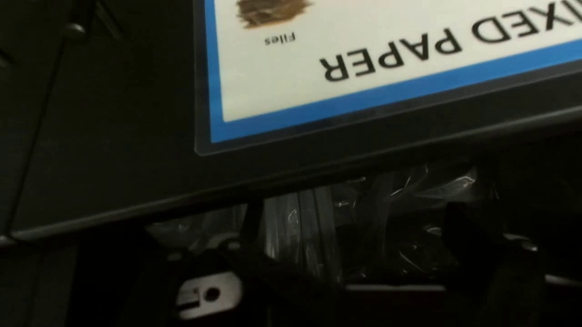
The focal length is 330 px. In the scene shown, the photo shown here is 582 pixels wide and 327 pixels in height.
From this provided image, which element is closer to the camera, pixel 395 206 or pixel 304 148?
pixel 304 148

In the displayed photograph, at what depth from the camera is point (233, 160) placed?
0.509ft

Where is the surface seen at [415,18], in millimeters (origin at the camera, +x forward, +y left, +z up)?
(181, -67, 80)

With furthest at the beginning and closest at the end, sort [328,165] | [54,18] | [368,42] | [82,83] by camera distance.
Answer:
[54,18] → [82,83] → [368,42] → [328,165]

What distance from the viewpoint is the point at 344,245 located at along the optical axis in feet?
1.638

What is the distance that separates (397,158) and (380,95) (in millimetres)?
33

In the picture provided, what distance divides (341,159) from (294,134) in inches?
1.00

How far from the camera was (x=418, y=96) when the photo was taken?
0.511 ft

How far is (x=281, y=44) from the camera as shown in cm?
18.8

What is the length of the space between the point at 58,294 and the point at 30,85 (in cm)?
13.1

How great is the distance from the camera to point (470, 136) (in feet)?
0.473

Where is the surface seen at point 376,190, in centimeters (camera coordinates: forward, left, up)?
(52.2, -13.2, -3.9)

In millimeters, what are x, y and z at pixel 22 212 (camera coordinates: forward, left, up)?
(160, 130, -23)

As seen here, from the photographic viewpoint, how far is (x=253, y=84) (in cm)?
17.6

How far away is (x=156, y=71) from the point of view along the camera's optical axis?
194 millimetres

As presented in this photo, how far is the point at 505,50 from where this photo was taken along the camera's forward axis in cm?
16.1

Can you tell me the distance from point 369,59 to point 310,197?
376 millimetres

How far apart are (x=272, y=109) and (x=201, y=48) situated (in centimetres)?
6.9

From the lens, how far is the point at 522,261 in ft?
0.324

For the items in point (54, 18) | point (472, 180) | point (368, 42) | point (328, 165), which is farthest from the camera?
point (472, 180)

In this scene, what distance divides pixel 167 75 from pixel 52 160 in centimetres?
7.4

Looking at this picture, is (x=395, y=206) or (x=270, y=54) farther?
(x=395, y=206)

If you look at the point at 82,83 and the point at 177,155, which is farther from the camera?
the point at 82,83
